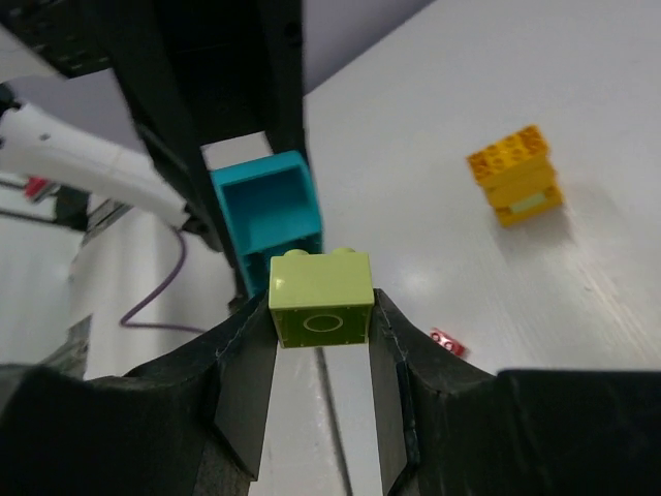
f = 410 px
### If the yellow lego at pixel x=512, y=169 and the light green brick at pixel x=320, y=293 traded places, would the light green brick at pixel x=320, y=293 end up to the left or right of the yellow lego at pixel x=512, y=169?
right

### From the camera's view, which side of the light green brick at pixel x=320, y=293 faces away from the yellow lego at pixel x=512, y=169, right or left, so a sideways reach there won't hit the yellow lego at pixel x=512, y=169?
left

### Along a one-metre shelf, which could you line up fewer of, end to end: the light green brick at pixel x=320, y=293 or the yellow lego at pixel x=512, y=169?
the yellow lego

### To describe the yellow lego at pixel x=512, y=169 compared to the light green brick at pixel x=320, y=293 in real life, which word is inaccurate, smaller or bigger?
smaller

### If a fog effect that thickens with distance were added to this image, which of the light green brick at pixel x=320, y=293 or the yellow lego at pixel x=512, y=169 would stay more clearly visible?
the light green brick

